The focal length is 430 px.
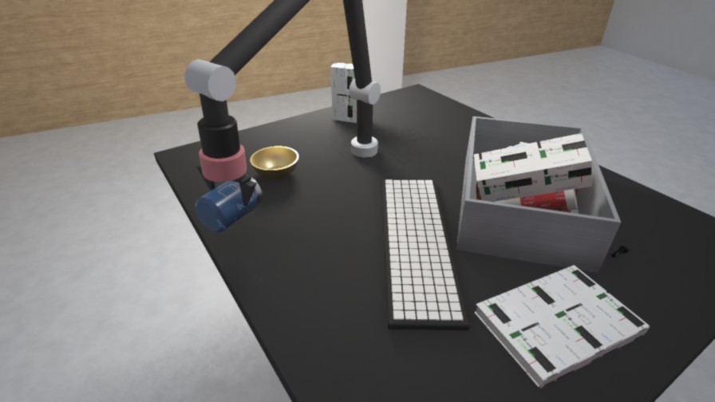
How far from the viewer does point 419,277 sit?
766mm

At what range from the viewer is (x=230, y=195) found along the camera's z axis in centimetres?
78.5

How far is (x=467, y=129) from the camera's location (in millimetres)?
1286

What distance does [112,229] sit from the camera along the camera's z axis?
1885 millimetres

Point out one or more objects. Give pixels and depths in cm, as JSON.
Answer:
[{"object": "jar", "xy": [225, 206], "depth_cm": 77.0}, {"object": "bowl", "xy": [274, 162], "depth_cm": 110.6}, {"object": "box", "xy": [534, 169], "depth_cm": 77.1}]

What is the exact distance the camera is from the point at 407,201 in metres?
0.954

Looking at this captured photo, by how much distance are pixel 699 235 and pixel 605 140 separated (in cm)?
190.0

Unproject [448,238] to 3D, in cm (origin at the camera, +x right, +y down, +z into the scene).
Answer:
(18.1, 7.6, 85.3)

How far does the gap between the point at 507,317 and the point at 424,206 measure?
0.324 metres

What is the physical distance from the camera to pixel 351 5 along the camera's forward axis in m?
0.902

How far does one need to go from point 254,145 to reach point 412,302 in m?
0.704

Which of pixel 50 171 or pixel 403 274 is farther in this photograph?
pixel 50 171

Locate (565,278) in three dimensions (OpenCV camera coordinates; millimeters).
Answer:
(367, 138, 753)

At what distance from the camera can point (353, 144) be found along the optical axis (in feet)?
3.746

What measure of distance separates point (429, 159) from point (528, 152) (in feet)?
1.181

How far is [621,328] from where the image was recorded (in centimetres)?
66.6

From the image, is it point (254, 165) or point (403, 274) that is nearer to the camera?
point (403, 274)

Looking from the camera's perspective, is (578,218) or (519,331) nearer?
(519,331)
